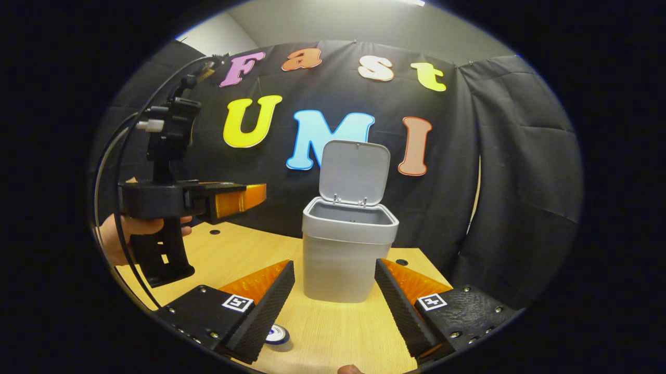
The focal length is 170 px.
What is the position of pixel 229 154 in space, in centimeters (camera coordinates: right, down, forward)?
(-50.7, -20.6, 65.6)

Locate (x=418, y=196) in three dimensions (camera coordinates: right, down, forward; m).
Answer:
(0.388, 0.023, 0.694)

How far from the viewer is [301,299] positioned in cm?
32.6

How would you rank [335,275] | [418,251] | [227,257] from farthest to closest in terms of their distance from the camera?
[418,251], [227,257], [335,275]

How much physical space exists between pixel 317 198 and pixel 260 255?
0.318 m

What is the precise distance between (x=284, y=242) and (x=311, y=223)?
426 mm

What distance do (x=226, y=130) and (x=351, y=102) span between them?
612 mm

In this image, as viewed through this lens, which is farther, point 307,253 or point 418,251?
point 418,251

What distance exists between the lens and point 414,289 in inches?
3.31

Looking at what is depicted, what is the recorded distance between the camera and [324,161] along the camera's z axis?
454 millimetres

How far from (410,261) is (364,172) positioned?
19.71 inches

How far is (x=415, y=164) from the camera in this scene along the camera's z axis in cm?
66.0

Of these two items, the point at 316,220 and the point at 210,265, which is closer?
the point at 316,220

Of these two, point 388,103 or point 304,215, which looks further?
point 388,103

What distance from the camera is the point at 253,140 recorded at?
2.096 ft

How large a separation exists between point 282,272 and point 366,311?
0.331 m

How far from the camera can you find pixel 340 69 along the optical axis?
59.3cm

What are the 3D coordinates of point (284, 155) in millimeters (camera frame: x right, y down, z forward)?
(-213, -176, 659)

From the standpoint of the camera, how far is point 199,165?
25.92 inches

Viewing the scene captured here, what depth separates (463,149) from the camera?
1.966 feet

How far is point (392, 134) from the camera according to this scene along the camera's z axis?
63.2 cm

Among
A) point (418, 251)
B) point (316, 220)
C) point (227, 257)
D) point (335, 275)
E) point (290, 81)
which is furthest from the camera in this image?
point (418, 251)

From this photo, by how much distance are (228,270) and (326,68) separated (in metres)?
1.020
